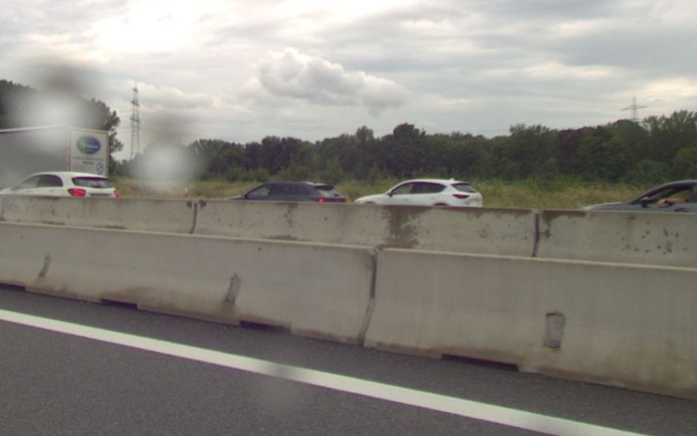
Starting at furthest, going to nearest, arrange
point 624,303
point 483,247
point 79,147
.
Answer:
point 79,147, point 483,247, point 624,303

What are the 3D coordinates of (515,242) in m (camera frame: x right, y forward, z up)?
(2.11, 10.86, -0.29)

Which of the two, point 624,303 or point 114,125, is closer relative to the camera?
point 624,303

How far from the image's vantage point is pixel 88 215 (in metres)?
15.5

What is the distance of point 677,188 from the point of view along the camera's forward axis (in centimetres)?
4128

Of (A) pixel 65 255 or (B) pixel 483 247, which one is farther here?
(B) pixel 483 247

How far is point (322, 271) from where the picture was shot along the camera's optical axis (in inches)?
282

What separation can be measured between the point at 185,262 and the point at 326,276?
5.56 feet

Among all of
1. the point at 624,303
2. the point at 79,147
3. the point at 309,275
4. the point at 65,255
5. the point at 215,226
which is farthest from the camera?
the point at 79,147

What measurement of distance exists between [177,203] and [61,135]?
2526cm

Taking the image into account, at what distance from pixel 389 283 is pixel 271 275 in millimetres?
1231

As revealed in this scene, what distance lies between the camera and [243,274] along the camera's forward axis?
760 cm

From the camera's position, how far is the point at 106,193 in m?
18.8

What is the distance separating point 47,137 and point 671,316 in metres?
36.0

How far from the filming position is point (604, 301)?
5.89 m

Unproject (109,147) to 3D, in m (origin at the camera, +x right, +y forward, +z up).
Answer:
(-11.54, 37.52, 3.29)

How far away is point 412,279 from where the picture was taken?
6650mm

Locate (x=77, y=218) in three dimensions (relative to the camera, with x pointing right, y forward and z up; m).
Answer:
(-5.47, 15.66, -0.03)

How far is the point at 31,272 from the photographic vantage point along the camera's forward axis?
9.34 metres

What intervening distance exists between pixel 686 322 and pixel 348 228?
697 centimetres

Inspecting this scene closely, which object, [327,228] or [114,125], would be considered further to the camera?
[114,125]

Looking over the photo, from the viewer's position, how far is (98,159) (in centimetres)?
3696

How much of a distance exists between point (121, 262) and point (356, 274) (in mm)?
2946
